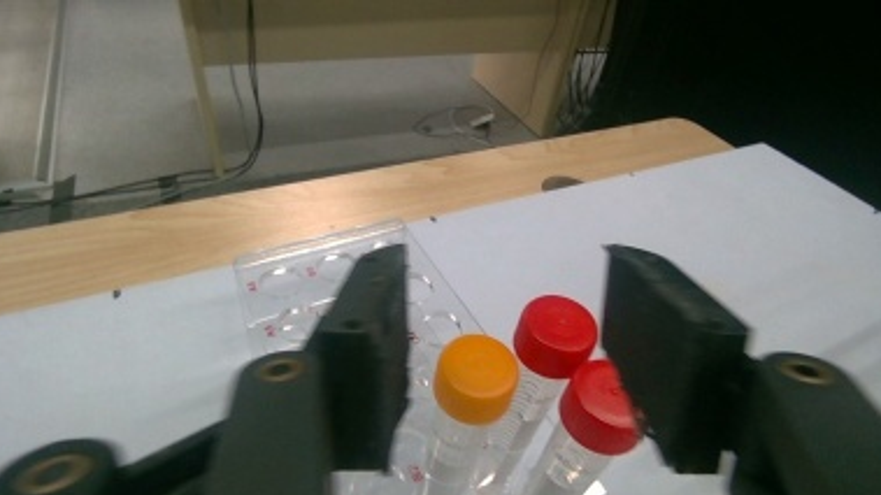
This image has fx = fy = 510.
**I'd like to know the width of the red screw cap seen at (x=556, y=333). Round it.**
Best guess: 2 cm.

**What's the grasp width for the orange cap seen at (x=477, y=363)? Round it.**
About 2 cm.

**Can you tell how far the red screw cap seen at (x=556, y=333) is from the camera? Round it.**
The red screw cap seen at (x=556, y=333) sits about 13 cm away.

